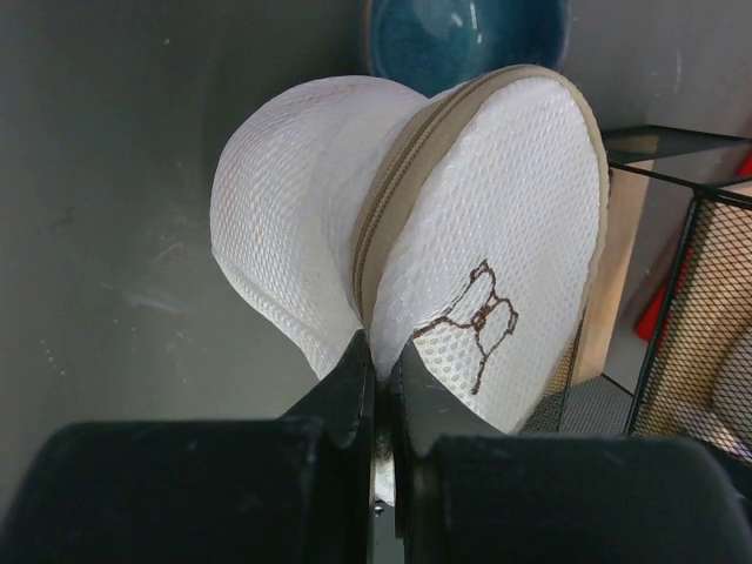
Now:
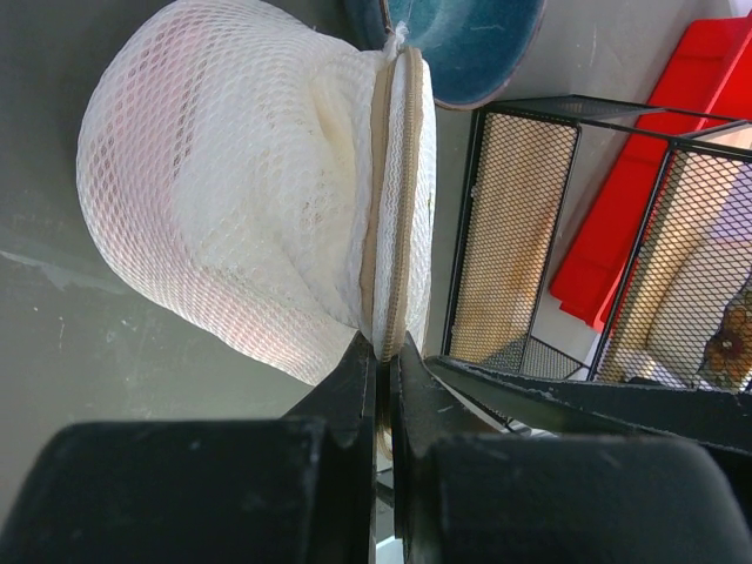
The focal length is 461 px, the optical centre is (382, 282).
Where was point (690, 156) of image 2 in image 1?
[718, 207]
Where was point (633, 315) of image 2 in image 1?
[671, 371]
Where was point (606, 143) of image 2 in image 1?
[707, 172]
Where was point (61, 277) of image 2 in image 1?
[134, 298]
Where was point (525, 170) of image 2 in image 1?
hidden
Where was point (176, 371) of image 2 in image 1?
[224, 377]
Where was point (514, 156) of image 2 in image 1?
hidden
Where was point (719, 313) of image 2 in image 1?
out of view
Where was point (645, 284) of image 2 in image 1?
[683, 341]
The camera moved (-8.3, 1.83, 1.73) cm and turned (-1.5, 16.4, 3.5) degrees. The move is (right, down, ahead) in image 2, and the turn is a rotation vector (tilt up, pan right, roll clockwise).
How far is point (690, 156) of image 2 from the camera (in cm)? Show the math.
Same point in image 1: (718, 207)
Lens distortion: small
Without the rotation = (718, 207) rotated by (1.5, -16.4, -3.5) degrees = (543, 192)
Disparity in x = 543 - 690 = -147 px
Pixels from centre = 543 - 382 = 161 px
Depth = (focal length * move right - pixels from centre * move ahead) / disparity = (461 * (-8.3) - 161 * 1.73) / (-147) = (-3826.3 - 278.53) / (-147) = -4104.83 / (-147) = 27.9 cm
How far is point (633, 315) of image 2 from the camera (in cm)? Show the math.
Same point in image 1: (671, 371)
Lens distortion: small
Without the rotation = (671, 371) rotated by (1.5, -16.4, -3.5) degrees = (514, 337)
Disparity in x = 514 - 633 = -119 px
Pixels from centre = 514 - 382 = 132 px
Depth = (focal length * move right - pixels from centre * move ahead) / disparity = (461 * (-8.3) - 132 * 1.73) / (-119) = (-3826.3 - 228.36) / (-119) = -4054.66 / (-119) = 34.1 cm
